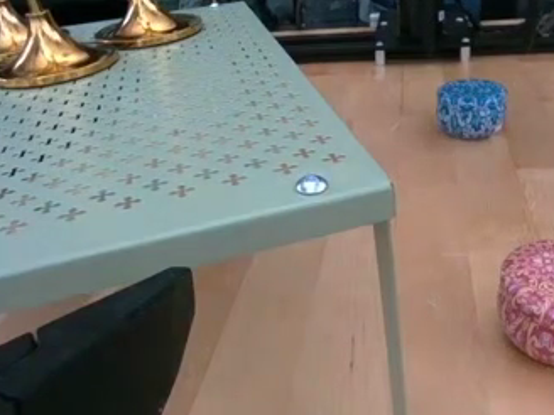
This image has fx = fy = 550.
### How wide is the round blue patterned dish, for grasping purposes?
2 inches

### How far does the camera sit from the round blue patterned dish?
19 inches

